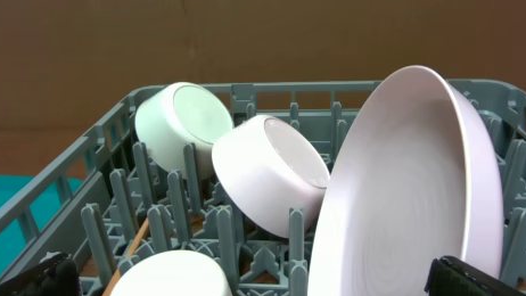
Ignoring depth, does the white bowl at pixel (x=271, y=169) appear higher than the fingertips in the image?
yes
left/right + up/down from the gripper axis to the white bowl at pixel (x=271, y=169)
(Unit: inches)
right 0.5 and down 2.8
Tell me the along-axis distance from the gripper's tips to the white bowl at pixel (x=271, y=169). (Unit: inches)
7.2
